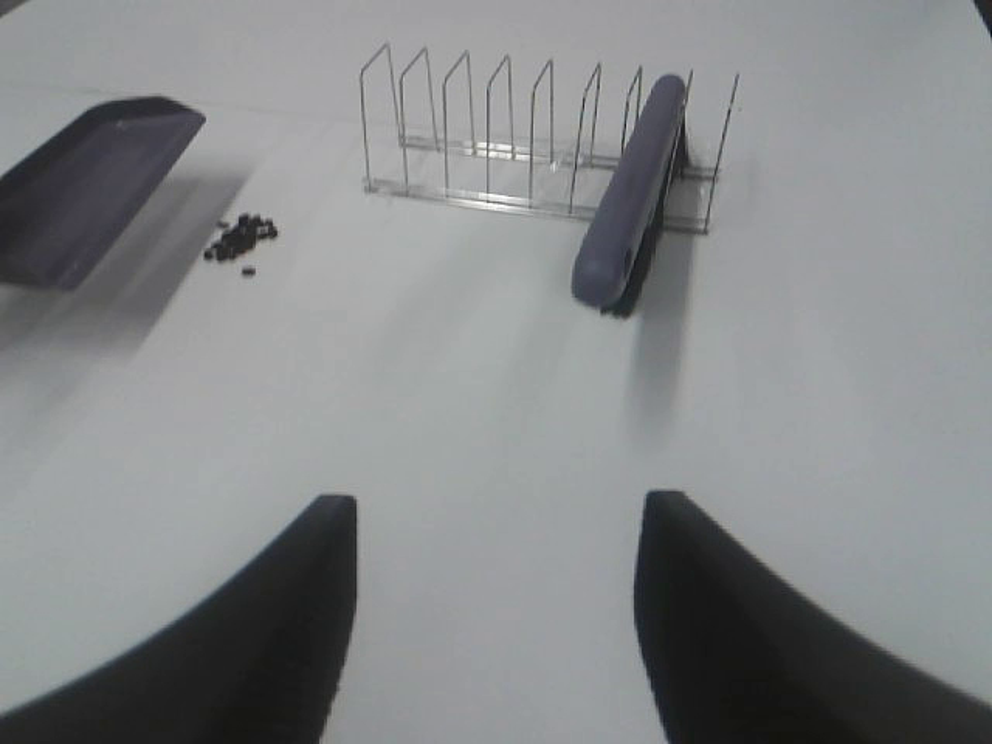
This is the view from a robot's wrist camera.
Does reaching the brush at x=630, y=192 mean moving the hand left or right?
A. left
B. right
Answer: B.
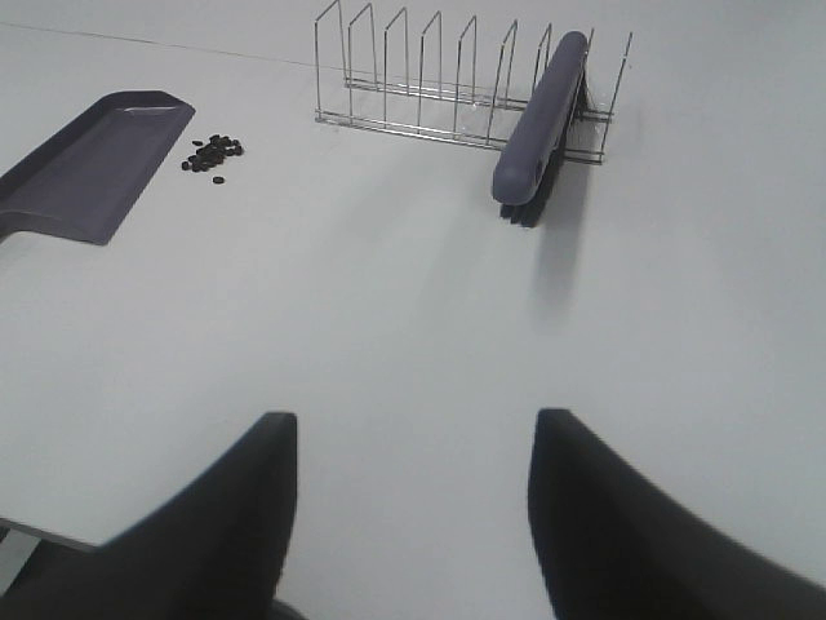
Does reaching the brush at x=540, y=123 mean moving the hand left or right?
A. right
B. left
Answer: A.
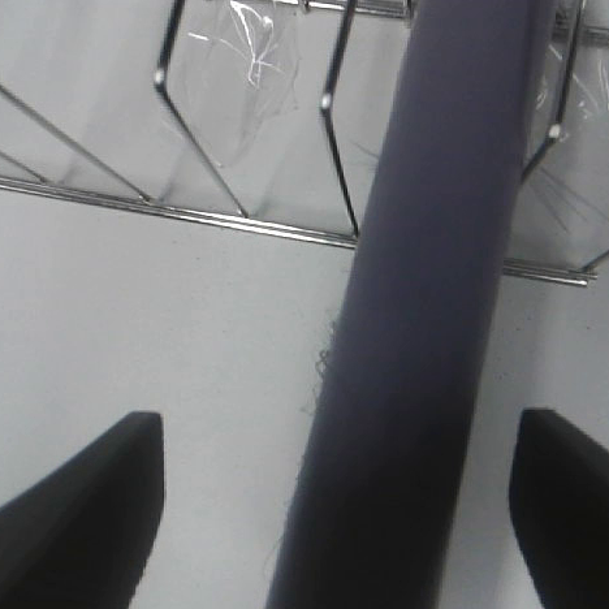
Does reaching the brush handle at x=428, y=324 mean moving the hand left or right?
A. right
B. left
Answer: A.
